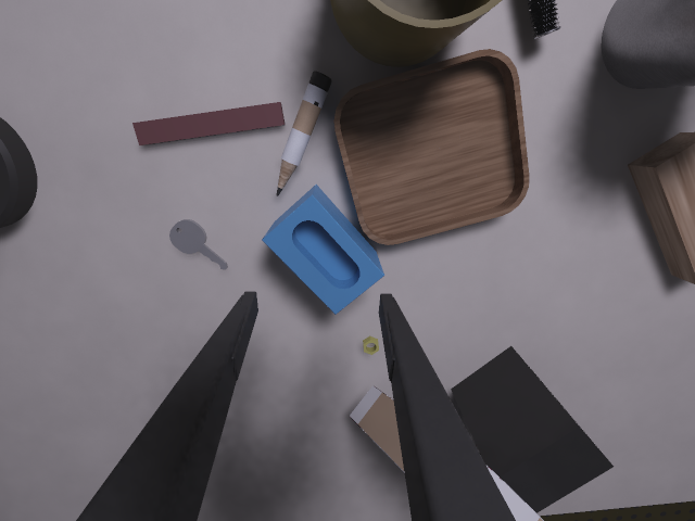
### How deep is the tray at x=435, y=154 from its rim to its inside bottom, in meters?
0.014 meters.

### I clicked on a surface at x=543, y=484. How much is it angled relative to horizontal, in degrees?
0 deg.

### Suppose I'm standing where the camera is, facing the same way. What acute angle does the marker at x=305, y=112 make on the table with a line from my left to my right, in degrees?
66 deg.

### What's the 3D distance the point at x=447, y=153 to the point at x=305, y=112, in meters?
0.104 meters.

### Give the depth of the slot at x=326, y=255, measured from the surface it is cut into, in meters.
0.016 meters.

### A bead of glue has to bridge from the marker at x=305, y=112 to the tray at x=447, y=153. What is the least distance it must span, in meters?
0.009 meters.

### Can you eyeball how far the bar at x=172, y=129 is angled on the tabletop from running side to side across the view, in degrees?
8 deg.

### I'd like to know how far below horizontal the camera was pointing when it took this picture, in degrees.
71 deg.

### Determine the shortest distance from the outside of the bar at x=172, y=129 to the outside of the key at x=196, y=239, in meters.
0.056 meters.

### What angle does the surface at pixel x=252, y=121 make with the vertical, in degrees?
90 deg.

